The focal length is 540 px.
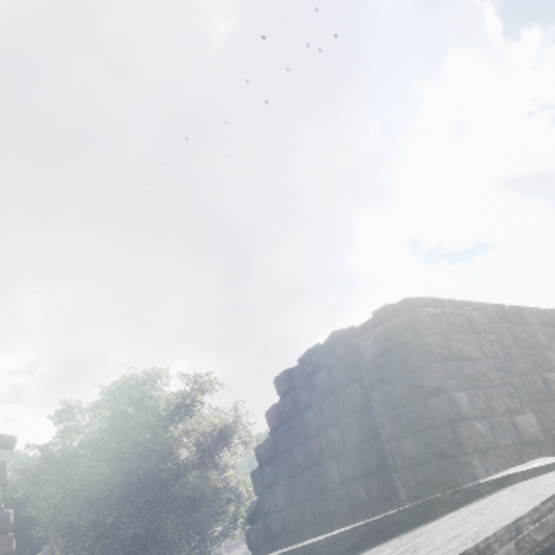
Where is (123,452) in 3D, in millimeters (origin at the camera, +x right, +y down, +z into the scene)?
(-5773, 6659, 19643)

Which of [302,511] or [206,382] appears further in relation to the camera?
[206,382]

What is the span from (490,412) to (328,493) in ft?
10.6

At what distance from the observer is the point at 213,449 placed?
805 inches

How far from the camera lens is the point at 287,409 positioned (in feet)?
31.7

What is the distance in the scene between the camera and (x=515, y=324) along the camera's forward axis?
8679 millimetres

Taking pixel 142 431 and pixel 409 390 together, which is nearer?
pixel 409 390

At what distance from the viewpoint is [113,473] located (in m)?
16.4

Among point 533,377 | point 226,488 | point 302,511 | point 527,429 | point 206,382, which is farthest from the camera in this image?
point 206,382

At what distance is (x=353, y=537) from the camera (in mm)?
3346

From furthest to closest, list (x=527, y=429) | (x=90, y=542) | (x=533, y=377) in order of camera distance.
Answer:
(x=90, y=542)
(x=533, y=377)
(x=527, y=429)

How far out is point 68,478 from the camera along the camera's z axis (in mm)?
15815

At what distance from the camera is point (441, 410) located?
6.52 metres

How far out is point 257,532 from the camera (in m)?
10.2

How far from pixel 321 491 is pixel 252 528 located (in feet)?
7.78

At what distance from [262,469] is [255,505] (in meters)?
0.74

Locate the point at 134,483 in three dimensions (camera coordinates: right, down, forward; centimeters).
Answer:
(-462, 668, 1684)

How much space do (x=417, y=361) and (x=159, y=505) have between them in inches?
526

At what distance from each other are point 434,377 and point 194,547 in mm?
15365

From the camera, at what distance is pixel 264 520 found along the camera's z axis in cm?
1009

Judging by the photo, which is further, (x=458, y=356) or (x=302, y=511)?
(x=302, y=511)

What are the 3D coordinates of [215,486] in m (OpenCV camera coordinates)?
(-2.01, 6.68, 16.76)

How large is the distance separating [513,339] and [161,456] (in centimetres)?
1246
